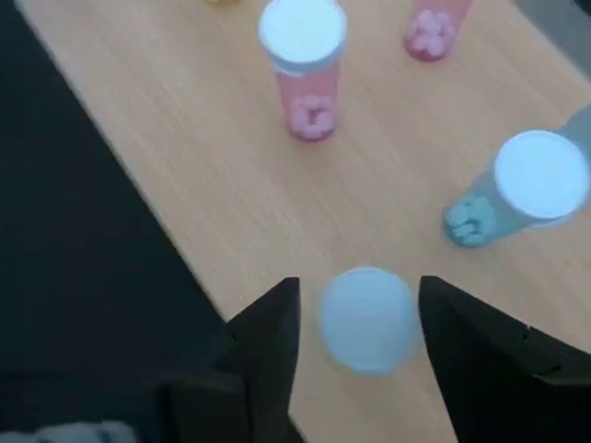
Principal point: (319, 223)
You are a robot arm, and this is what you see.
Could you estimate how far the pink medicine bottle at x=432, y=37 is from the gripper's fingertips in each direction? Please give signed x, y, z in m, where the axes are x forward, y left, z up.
[0.068, -0.040, 0.102]

